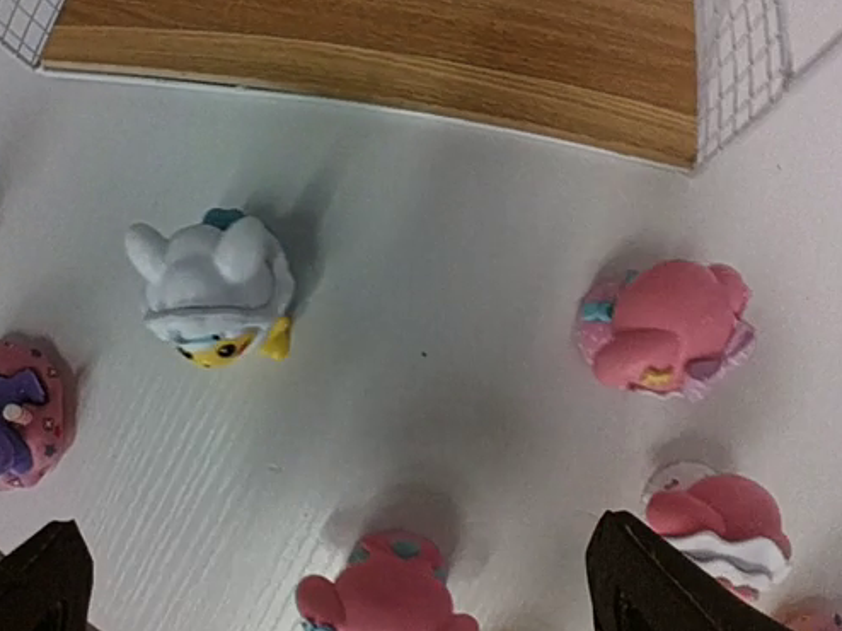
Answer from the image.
Operator: Down or up in the picture: which way must the white-hooded yellow toy go to end up at the pink-and-white round-headed figurine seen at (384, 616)?
Robot: down
Operator: Would moving right or moving left take the gripper away from the white-hooded yellow toy?
Robot: right
Operator: If you use the pink-and-white round-headed figurine as a reference, is the white-hooded yellow toy on the left or the right in the photo?
Robot: left
Operator: Would the fingertips overshoot the level of the pink-and-white round-headed figurine were the gripper moved 6 cm forward along its axis?
Robot: yes
